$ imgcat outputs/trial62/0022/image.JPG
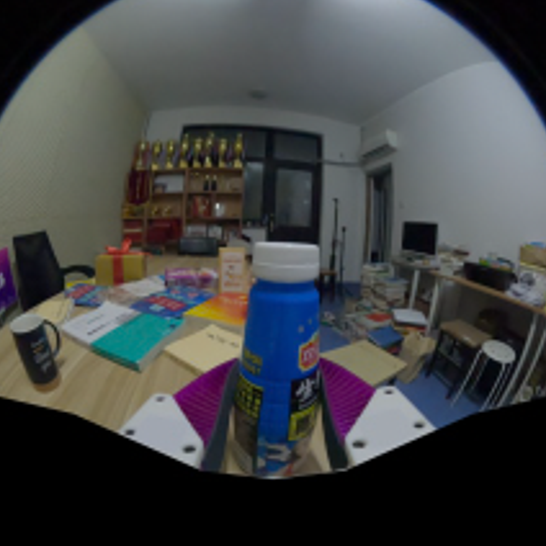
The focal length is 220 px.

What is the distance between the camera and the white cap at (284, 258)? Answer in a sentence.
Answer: I'd say 11 cm.
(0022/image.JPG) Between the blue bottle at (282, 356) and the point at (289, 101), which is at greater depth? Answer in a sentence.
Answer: The point at (289, 101) is the more distant one.
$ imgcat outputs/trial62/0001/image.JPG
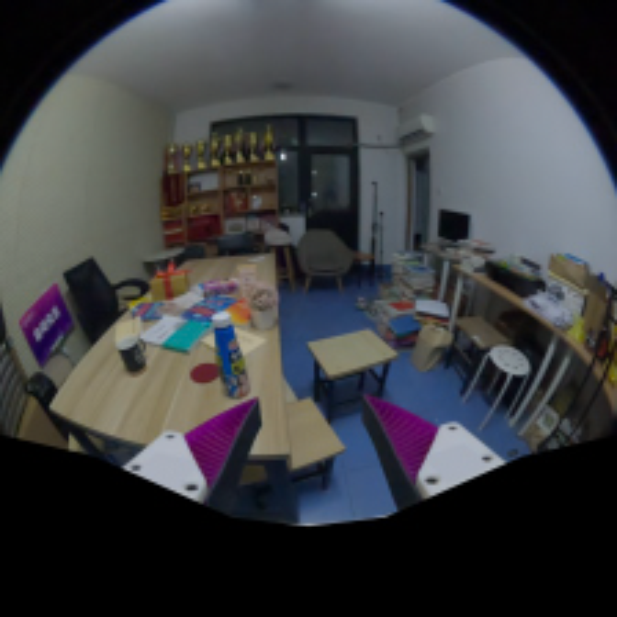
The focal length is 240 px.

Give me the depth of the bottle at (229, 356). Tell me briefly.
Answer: About 51 cm.
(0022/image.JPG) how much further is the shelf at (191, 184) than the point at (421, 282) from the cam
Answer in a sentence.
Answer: It's 65 cm deeper.
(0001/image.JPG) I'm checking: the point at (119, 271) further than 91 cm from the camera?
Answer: Yes
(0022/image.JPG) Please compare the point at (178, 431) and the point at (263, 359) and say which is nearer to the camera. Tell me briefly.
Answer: Looks like the point at (178, 431).
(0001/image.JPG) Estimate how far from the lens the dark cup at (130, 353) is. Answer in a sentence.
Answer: The depth is 55 cm.
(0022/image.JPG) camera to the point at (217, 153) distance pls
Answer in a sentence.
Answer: It's 288 cm away.
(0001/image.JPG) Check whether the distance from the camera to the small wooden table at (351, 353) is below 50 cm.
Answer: No
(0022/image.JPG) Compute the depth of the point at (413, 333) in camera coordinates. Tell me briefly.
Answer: 138 cm from the camera.
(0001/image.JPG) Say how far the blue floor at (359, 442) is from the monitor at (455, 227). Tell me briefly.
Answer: Around 237 cm.
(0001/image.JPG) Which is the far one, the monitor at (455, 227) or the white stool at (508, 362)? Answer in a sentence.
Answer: The monitor is farther.
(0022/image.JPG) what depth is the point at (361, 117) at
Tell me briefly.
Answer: Close to 294 cm.
